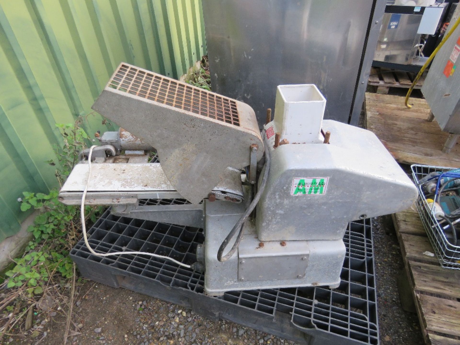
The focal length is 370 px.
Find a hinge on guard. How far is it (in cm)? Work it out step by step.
Location: (253, 163)
Endpoints: (252, 184), (254, 144)
Apparent size = √((254 − 252)² + (184 − 144)²) = 40 px
Actual size ≈ 12.5 cm
Depth = focal length × actual size / apparent size = 370 × 12.5 / 40 = 115.6 cm
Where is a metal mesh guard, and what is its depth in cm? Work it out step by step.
Location: (175, 94)
Endpoints: (114, 75), (237, 114)
Apparent size = √((237 − 114)² + (114 − 75)²) = 129 px
Actual size ≈ 40.3 cm
Depth = focal length × actual size / apparent size = 370 × 40.3 / 129 = 115.6 cm
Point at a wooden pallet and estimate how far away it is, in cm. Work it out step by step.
Location: (393, 79)
Endpoints: (369, 79), (424, 80)
Apparent size = √((424 − 369)² + (80 − 79)²) = 55 px
Actual size ≈ 46.4 cm
Depth = focal length × actual size / apparent size = 370 × 46.4 / 55 = 312.1 cm
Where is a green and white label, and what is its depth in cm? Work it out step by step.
Location: (309, 186)
Endpoints: (291, 188), (327, 184)
Apparent size = √((327 − 291)² + (188 − 184)²) = 36 px
Actual size ≈ 11.1 cm
Depth = focal length × actual size / apparent size = 370 × 11.1 / 36 = 114.1 cm
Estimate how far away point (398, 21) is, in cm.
268.9
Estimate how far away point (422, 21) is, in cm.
262.6
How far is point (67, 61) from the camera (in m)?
1.840
